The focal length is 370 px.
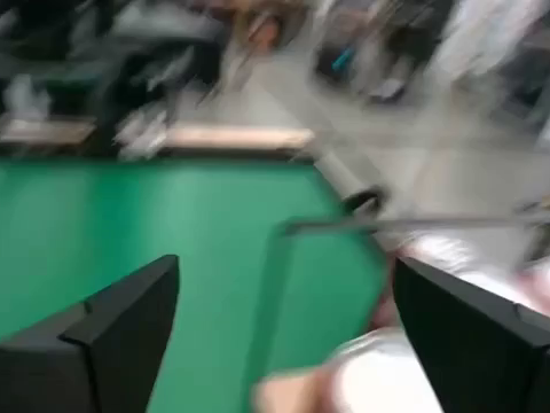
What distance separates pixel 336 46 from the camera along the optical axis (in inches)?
162.50

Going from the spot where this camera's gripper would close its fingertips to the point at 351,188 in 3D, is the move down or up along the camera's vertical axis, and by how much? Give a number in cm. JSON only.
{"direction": "up", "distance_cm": 4.9}

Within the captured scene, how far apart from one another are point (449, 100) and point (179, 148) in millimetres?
4657

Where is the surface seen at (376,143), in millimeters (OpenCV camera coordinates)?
(857, -531, 3240)

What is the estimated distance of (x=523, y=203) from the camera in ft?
8.924

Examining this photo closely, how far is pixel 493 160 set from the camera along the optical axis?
3411 mm

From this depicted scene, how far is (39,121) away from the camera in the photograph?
62.5cm

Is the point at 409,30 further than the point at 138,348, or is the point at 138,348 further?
the point at 409,30

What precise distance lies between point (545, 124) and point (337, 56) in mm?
2214

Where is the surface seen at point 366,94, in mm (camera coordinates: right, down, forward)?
(1009, -1246, 4239)

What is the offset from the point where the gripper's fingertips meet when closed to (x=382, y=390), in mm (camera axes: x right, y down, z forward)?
(59, 90, 114)

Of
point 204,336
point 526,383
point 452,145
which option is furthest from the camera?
point 452,145

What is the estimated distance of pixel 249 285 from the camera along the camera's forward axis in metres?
0.420

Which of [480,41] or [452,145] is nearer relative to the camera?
[452,145]

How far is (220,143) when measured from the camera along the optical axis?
2.240 ft

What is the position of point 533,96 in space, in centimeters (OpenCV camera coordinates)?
(270.1, -114.8, 405.6)

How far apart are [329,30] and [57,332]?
14.896 ft

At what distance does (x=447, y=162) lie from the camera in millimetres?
3185

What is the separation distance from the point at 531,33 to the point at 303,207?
453.6cm

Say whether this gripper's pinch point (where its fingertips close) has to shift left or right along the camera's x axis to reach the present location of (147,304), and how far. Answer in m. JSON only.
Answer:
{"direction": "left", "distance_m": 0.032}

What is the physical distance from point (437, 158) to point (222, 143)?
9.658 ft

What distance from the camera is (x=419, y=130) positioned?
3688mm

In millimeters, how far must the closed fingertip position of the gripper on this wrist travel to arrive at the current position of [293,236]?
407

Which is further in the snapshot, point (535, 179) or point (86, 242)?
point (535, 179)

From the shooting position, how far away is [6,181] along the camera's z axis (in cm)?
51.3

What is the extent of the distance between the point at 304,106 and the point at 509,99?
7.716 feet

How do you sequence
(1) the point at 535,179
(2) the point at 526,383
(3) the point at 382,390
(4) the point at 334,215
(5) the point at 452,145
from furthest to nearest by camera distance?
(5) the point at 452,145 > (1) the point at 535,179 > (4) the point at 334,215 > (3) the point at 382,390 > (2) the point at 526,383
